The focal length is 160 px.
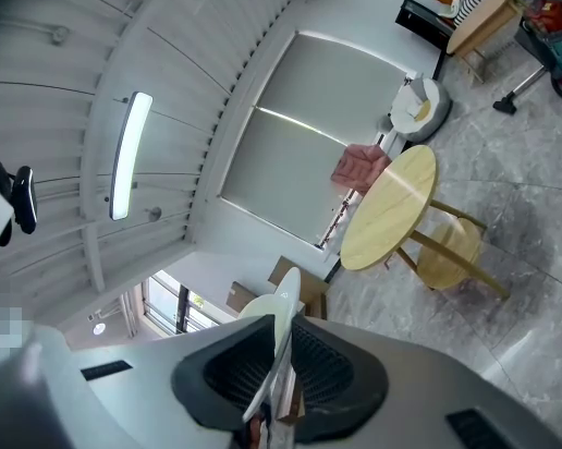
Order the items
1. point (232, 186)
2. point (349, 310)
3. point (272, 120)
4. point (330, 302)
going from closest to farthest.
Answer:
point (349, 310) < point (330, 302) < point (272, 120) < point (232, 186)

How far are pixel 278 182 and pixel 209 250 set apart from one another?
6.187 ft

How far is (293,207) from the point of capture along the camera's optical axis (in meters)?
2.739

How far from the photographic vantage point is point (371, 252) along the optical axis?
0.483 m

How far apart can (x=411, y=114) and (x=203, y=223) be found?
12.539 ft

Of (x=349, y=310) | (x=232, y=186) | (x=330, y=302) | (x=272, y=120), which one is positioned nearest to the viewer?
(x=349, y=310)

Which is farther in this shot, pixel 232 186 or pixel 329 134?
pixel 232 186

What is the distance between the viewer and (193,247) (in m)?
3.118

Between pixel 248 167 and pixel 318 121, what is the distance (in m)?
1.368

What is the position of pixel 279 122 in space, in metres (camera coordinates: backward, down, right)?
(-2.521, -1.681, -0.030)

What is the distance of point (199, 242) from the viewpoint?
10.381 feet

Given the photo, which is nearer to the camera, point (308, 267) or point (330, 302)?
point (330, 302)

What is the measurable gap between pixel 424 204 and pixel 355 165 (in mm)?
2155

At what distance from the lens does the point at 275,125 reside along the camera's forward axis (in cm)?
255.0

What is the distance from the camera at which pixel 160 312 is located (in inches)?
180.88

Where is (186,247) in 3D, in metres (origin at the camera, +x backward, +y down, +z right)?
(-2.943, 0.433, -1.833)

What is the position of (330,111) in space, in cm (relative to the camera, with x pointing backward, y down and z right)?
(-230.1, -178.7, 76.7)

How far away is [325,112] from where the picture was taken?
7.631 feet

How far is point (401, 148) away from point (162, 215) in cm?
368.3

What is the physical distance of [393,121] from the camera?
1827 millimetres

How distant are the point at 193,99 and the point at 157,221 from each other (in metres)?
1.790

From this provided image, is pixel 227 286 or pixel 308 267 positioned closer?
pixel 308 267

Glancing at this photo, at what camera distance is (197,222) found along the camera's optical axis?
2963 millimetres
